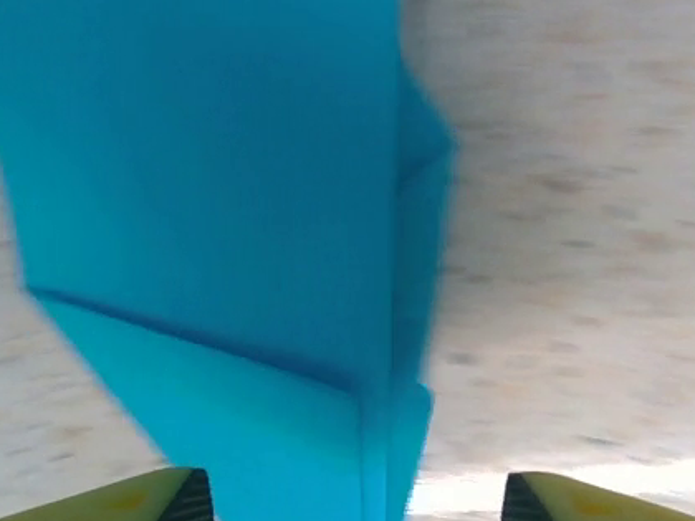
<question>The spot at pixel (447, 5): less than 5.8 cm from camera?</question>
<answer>No.</answer>
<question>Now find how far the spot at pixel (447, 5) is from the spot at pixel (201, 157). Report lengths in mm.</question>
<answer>Approx. 58 mm.</answer>
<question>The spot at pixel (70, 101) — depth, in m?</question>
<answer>Approx. 0.137 m.</answer>
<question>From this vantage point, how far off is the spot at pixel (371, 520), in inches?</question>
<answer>Approx. 5.7 in.</answer>
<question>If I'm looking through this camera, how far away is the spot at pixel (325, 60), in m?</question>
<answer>Approx. 0.127 m.</answer>
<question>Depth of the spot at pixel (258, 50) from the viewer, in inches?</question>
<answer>Approx. 5.1 in.</answer>
